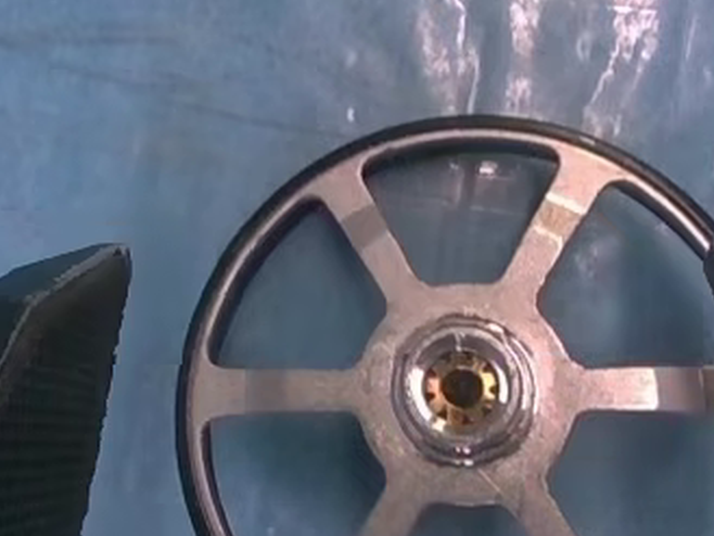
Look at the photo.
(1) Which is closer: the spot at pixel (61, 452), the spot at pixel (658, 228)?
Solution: That would be the spot at pixel (61, 452).
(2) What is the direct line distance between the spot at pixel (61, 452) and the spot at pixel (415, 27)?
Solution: Close to 89 mm.
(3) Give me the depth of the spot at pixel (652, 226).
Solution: 132 mm.
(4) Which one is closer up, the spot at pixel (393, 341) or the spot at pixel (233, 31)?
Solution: The spot at pixel (393, 341) is closer.
